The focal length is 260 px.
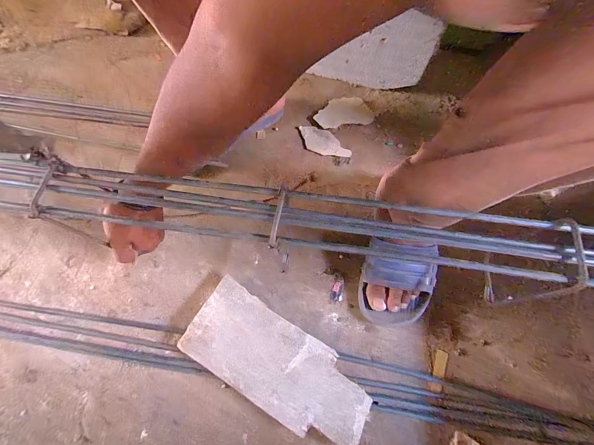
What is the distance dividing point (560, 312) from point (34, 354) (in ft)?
2.673

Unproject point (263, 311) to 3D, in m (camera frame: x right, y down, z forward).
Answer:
(-0.049, 0.131, 0.385)

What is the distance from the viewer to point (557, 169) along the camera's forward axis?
0.175 meters

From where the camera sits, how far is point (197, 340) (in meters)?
0.364

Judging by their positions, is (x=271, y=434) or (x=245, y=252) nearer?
(x=271, y=434)

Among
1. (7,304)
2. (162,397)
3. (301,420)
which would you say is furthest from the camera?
(7,304)

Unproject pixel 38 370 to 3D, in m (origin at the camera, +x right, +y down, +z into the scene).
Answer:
(-0.371, 0.213, 0.376)

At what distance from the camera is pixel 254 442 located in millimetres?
343

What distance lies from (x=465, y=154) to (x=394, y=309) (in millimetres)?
244

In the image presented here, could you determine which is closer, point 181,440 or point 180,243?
point 181,440

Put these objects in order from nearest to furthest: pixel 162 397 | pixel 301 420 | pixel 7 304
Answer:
pixel 301 420, pixel 162 397, pixel 7 304

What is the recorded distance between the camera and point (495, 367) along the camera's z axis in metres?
0.381

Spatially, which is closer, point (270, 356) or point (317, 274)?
point (270, 356)

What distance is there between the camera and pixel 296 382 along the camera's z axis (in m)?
0.345

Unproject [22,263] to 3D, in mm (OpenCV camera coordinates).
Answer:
(-458, 69, 438)

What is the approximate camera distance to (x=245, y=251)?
44.1 cm

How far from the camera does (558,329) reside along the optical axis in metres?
0.429

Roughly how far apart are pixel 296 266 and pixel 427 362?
237 mm

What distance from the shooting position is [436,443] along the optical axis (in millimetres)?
346

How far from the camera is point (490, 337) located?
1.305 ft

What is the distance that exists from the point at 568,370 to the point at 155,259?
70.5 centimetres

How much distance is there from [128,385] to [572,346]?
67.0cm

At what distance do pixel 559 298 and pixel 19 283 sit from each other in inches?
34.46
